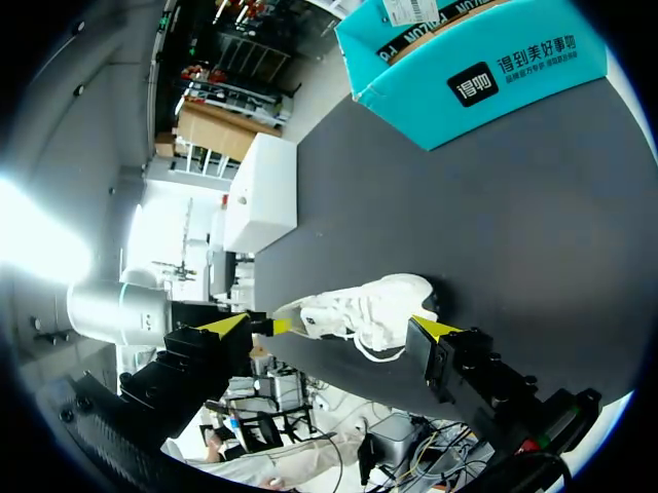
Question: From where the camera sits, does pixel column 203, row 215 lie nearer than pixel column 374, row 391? (yes/no)
Answer: no

Question: need distance pixel column 203, row 215 to pixel column 368, row 259
Answer in millimeters.
Answer: 4901 mm

Question: Depth check: which is nearer the camera, pixel column 252, row 227 or pixel column 368, row 259?
Answer: pixel column 368, row 259

Question: If you measured from the camera, would pixel column 197, row 128 or pixel column 331, row 306 be closer?
Answer: pixel column 331, row 306

Question: Tell me how far into the scene pixel column 491, row 145 sits, measured from the camera. Answer in millimeters.
Answer: 210 mm

